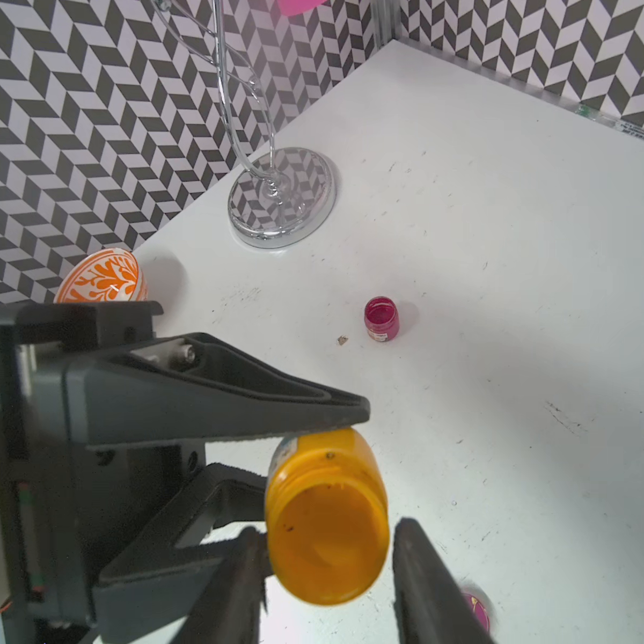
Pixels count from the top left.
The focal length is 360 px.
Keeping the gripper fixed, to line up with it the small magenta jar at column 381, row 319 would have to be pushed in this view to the left.
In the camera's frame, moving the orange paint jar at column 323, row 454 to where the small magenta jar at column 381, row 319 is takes 0.07 m to the right, 0.04 m up and 0.27 m forward.
